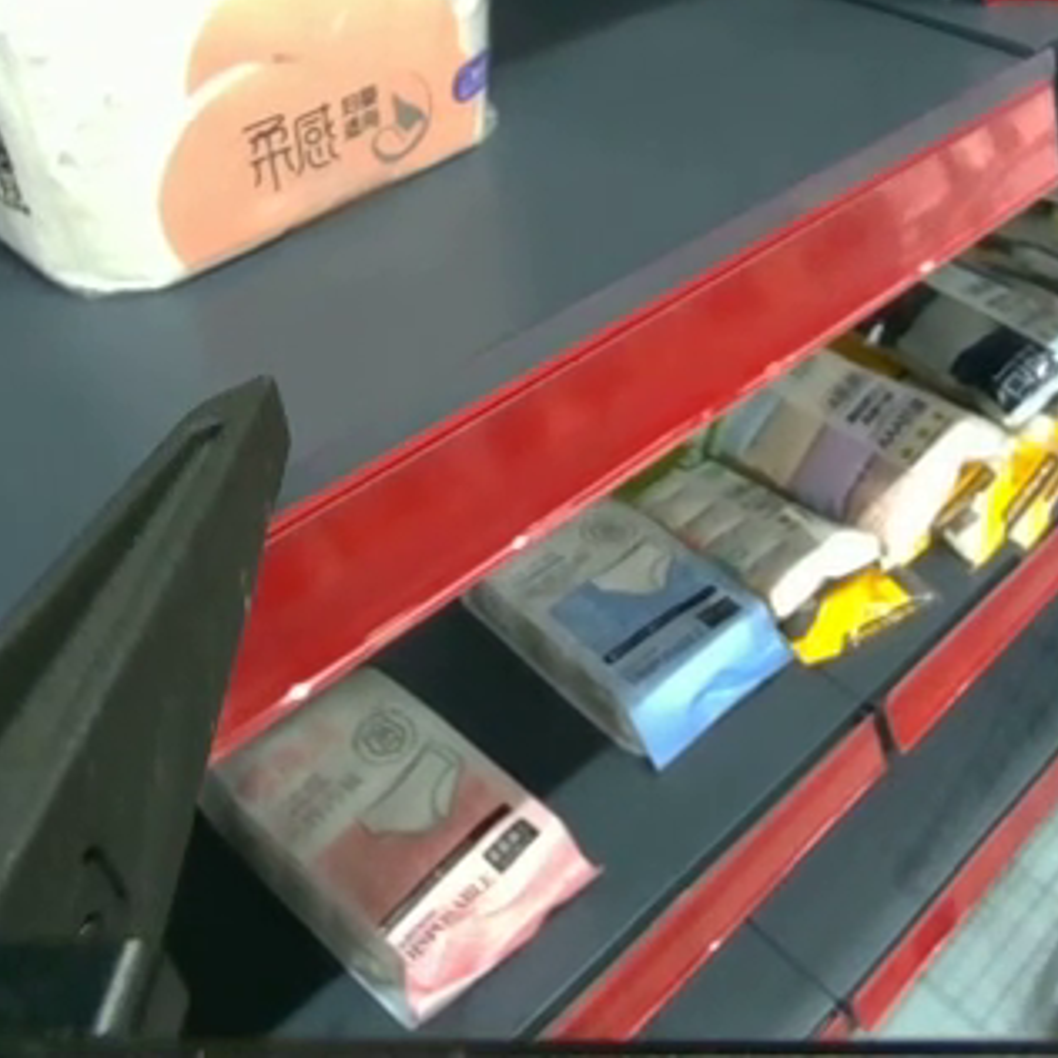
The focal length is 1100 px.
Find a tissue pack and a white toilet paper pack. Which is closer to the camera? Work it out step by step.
Tissue pack: at (199, 18), depth ≈ 27.4 cm
White toilet paper pack: at (406, 845), depth ≈ 60.7 cm
Comparison: 27.4 < 60.7
Answer: tissue pack
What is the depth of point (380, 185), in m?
0.345
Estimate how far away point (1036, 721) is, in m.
1.158
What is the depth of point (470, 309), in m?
0.303
